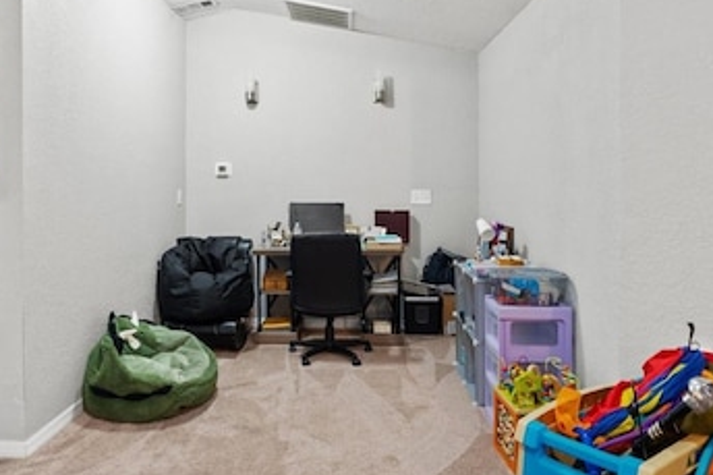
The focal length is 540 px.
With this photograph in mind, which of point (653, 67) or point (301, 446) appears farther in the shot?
point (301, 446)

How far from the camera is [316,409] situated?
3.18 metres

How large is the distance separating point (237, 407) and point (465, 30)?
10.3 feet

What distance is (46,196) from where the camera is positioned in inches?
103

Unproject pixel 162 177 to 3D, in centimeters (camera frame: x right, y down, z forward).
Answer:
(-156, -49, 419)

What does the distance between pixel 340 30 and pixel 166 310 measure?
9.11 feet

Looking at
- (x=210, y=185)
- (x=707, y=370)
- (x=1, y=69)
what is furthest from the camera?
(x=210, y=185)

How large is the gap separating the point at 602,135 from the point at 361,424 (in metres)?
1.86

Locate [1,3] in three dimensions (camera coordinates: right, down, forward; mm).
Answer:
(-1651, -1084, 2295)

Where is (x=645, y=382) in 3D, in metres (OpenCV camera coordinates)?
(0.94, 0.46, 1.95)

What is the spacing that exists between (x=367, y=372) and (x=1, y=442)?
2144 mm

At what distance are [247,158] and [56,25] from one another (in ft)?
7.49

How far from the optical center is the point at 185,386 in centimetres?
302

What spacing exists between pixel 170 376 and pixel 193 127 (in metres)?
2.50

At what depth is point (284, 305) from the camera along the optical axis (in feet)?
15.9

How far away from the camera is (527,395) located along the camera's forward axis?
2.62 m

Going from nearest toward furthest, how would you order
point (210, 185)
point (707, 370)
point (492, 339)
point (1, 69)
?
1. point (707, 370)
2. point (1, 69)
3. point (492, 339)
4. point (210, 185)

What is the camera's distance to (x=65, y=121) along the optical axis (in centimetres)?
273

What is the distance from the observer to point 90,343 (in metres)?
3.13

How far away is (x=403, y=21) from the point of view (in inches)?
163

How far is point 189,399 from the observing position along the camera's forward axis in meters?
3.05

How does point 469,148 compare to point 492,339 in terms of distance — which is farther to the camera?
point 469,148
